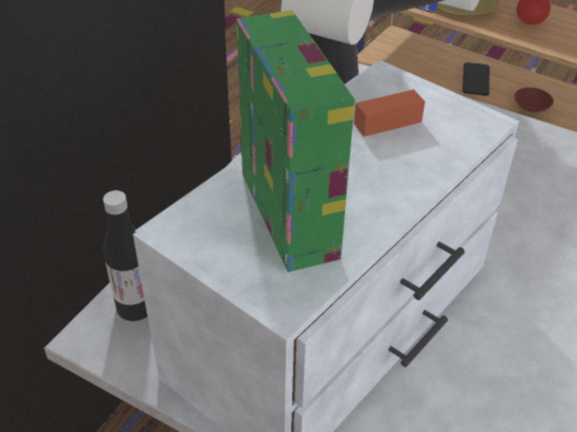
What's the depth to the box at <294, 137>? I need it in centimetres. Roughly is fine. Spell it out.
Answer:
Seventy-four centimetres
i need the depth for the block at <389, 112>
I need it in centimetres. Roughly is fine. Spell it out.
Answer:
One hundred five centimetres
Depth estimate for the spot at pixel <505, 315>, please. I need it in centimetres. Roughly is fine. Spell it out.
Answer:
One hundred twenty-one centimetres
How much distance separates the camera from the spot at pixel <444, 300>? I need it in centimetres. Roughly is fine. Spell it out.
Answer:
One hundred eighteen centimetres
